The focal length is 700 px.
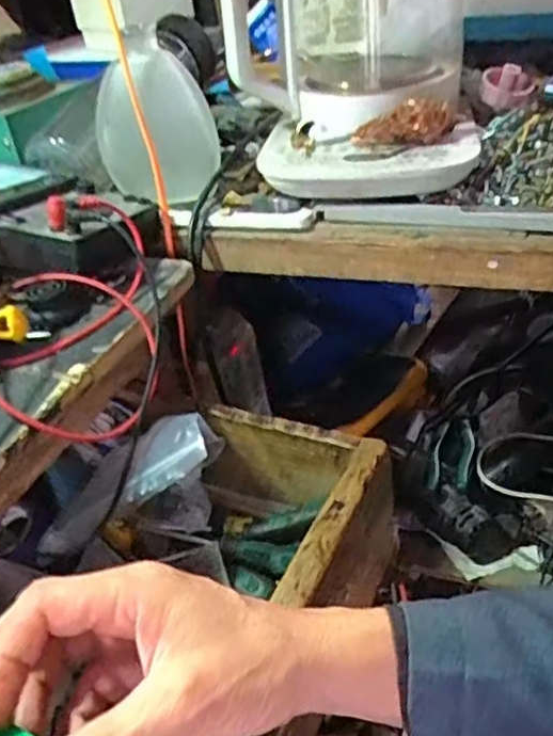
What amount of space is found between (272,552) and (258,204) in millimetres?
264

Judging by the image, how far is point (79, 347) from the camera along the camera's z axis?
1.481 feet

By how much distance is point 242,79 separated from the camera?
1.793 feet

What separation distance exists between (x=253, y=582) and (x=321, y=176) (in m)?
0.290

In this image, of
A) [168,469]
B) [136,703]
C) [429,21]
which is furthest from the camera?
[429,21]

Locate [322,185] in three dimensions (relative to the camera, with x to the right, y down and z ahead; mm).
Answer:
(34, -133, 513)

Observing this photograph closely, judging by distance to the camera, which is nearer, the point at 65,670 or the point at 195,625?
the point at 195,625

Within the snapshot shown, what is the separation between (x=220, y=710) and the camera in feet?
0.878

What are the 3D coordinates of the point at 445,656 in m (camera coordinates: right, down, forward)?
(0.074, 0.127, 0.298)

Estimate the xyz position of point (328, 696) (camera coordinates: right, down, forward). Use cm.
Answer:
(2.2, 14.2, 29.4)

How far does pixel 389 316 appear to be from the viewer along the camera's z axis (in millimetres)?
829

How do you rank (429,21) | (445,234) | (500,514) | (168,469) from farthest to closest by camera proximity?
(500,514), (429,21), (445,234), (168,469)

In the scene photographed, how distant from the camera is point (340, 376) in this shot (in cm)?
90.2

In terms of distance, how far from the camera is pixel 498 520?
2.397 feet

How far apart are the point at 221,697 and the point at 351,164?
37.3 cm

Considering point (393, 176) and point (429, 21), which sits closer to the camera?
point (393, 176)

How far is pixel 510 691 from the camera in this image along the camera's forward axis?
0.958ft

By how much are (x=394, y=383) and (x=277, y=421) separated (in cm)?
44.3

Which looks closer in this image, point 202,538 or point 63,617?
point 63,617

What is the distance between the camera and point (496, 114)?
56.2cm

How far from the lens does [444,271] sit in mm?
487

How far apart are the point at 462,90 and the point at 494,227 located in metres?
0.159

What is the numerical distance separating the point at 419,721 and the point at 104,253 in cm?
37.8
